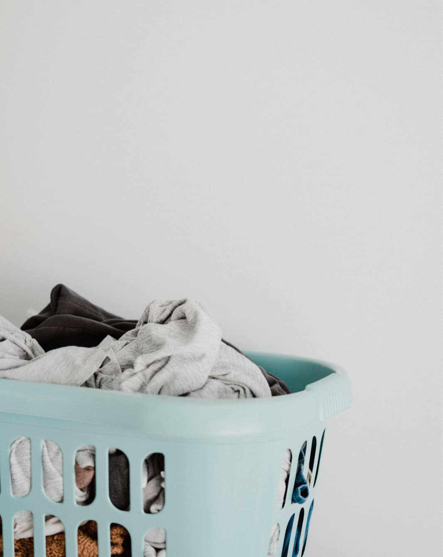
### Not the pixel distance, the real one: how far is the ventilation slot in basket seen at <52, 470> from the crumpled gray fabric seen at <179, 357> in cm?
17.5 cm

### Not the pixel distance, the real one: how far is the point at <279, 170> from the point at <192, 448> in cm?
54.9 cm

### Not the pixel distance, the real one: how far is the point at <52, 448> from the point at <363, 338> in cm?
51.8 cm

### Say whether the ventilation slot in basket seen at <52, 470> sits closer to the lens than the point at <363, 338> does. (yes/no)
Yes

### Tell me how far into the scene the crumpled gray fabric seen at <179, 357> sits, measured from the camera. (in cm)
85.6 cm

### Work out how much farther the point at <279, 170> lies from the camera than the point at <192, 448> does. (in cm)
42.8 cm

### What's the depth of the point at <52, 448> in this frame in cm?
86.0 cm

